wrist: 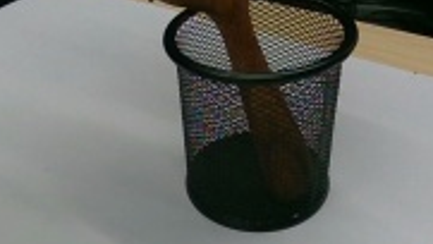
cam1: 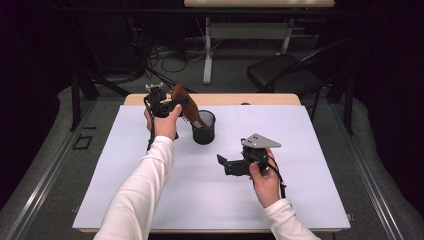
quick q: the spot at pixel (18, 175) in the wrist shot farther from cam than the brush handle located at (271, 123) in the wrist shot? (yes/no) Yes.
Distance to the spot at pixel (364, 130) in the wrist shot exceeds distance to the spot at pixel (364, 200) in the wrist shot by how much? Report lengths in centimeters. 5 centimetres.
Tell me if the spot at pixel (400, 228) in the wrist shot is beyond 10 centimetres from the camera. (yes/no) Yes.
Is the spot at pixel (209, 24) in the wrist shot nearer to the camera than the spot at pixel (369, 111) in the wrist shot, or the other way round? The spot at pixel (209, 24) in the wrist shot.
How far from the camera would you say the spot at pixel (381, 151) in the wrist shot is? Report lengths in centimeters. 33 centimetres.
